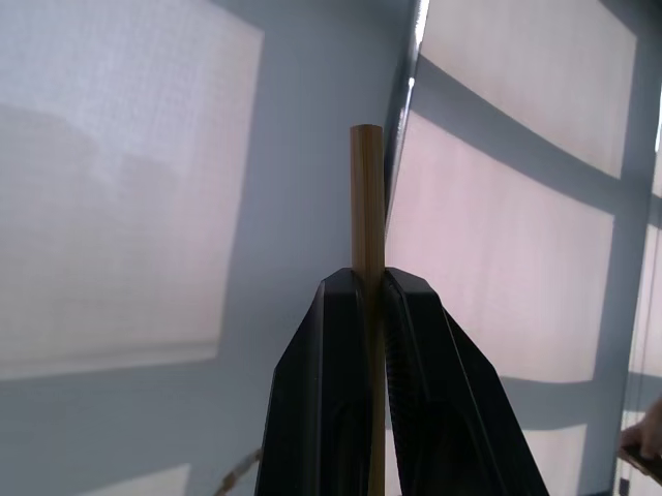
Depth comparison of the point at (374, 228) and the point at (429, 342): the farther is the point at (374, 228).
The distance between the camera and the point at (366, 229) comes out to 97 millimeters.
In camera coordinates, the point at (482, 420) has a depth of 60 millimeters.
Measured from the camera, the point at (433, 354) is 67 millimeters away.
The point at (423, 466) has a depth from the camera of 63 millimeters.
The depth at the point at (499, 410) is 63 millimeters.
